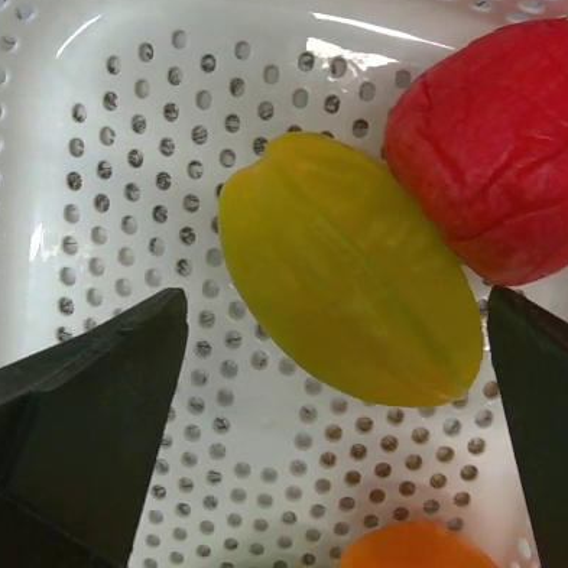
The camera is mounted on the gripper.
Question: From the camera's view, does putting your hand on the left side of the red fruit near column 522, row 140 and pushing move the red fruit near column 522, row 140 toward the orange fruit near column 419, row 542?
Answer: No

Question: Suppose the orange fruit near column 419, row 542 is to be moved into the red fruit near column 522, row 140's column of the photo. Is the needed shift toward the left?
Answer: No

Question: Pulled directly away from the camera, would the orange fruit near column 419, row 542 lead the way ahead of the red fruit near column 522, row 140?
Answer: Yes

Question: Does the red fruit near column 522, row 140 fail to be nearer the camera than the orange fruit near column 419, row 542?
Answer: No

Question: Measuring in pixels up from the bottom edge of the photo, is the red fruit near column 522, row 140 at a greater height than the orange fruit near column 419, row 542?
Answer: Yes

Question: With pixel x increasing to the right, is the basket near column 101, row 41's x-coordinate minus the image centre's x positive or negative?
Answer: Negative

